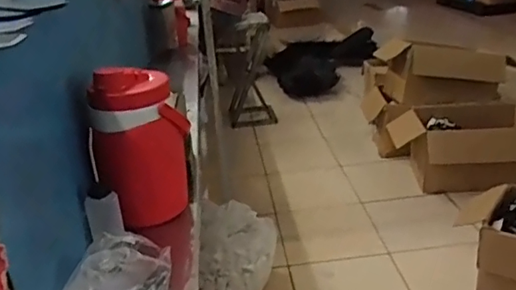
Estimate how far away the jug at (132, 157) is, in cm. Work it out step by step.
Endpoints: (136, 67), (136, 227)
True span ≈ 25.3 cm
Apparent span = 227 − 67 = 160 px
Focal length ≈ 530 px
Distance = focal length × true span ÷ apparent span = 530 × 25.3 ÷ 160 = 83.8 cm
